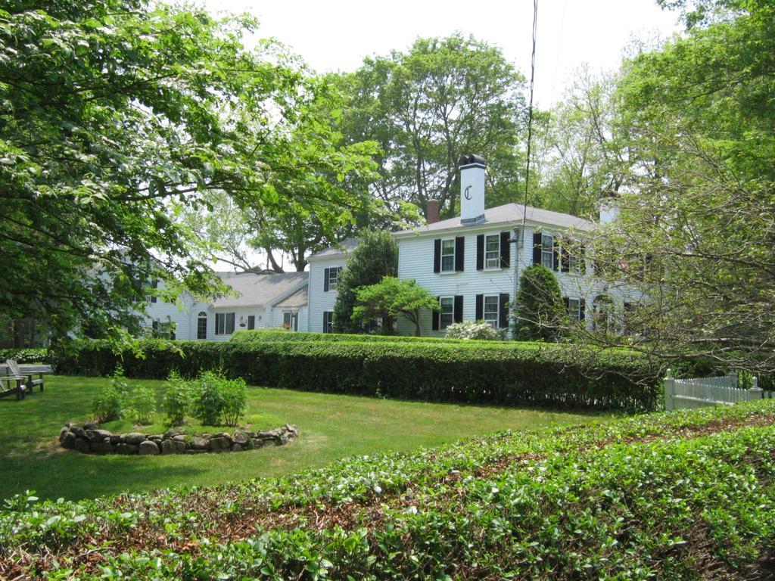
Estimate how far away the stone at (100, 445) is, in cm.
989.1
